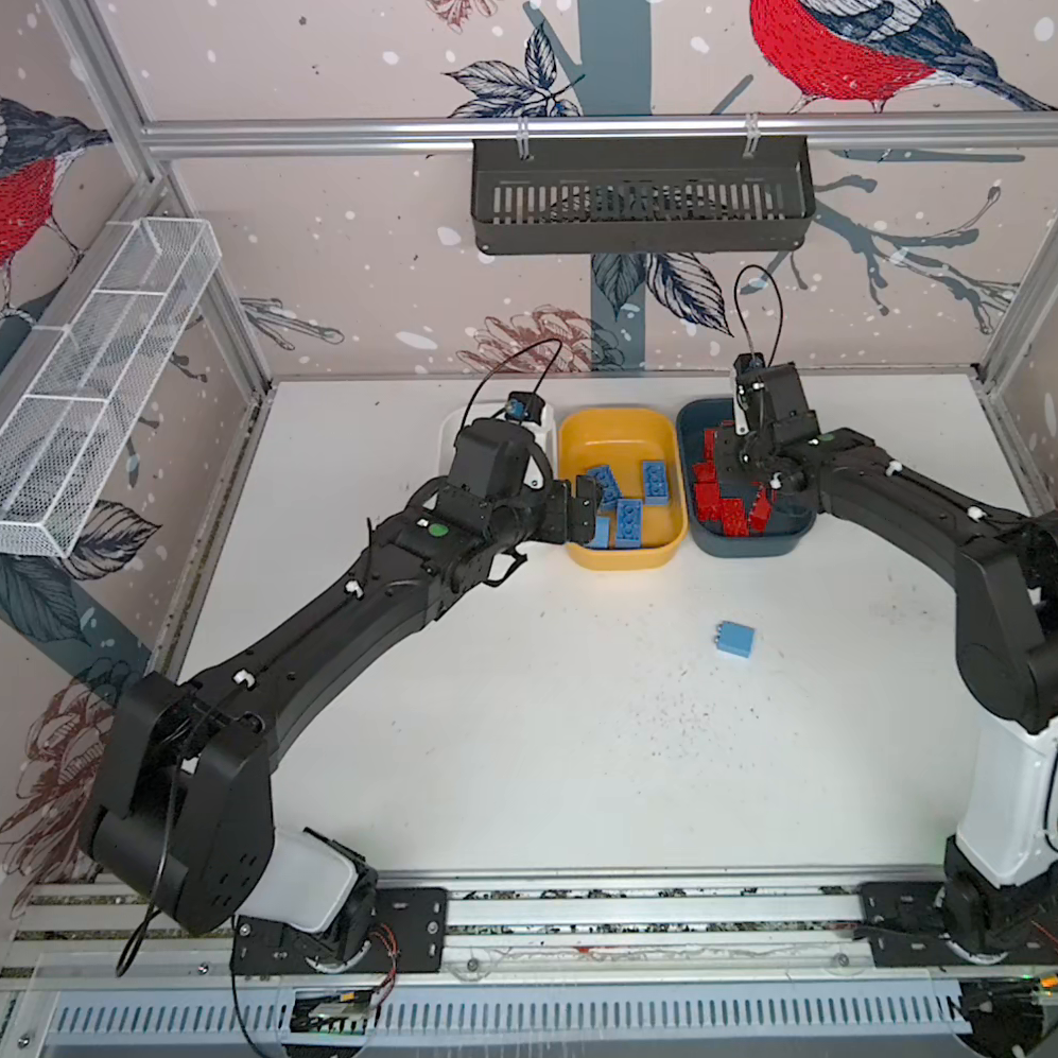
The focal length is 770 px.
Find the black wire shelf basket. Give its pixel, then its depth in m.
(583, 196), 1.081 m
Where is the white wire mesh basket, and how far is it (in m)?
(28, 493), 0.707 m
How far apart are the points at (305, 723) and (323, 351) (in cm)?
85.3
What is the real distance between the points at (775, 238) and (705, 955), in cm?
77.3
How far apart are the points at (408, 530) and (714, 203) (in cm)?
69.5
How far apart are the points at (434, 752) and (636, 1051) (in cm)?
33.8
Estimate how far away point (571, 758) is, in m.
0.86
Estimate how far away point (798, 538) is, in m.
1.00
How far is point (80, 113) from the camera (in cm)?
86.8
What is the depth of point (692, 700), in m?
0.90
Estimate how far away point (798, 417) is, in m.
0.78
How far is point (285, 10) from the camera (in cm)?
86.2
